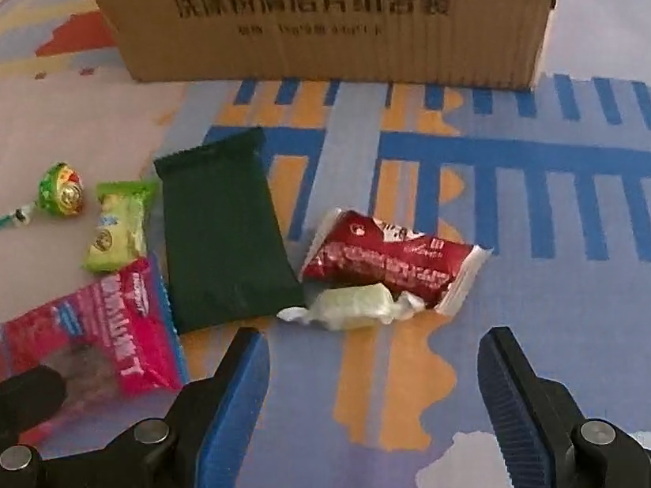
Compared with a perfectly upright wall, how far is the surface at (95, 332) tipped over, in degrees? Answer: Approx. 81°
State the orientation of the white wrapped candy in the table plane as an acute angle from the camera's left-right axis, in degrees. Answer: Approx. 2°
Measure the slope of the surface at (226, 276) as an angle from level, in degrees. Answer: Approx. 3°
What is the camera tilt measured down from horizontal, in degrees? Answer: Approx. 56°
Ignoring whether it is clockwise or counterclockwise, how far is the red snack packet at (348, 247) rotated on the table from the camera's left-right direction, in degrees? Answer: Approx. 22°
